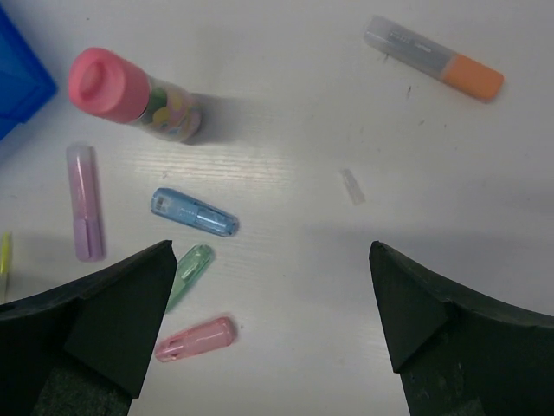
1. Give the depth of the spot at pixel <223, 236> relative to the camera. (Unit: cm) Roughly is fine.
32
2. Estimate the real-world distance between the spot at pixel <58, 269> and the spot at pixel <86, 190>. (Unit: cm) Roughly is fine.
10
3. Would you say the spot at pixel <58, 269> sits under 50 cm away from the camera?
Yes
